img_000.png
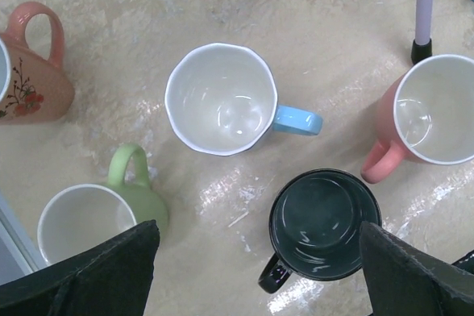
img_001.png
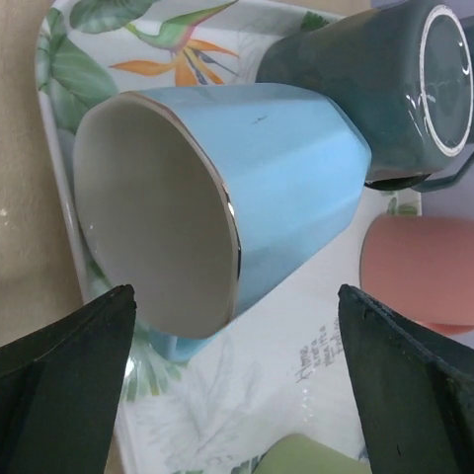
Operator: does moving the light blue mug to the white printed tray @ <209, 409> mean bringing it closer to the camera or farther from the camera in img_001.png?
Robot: farther
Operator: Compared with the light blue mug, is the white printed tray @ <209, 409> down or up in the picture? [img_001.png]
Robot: down
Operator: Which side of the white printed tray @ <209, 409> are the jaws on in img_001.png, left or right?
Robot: right
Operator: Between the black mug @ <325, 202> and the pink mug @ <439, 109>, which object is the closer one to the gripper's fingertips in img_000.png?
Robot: the black mug
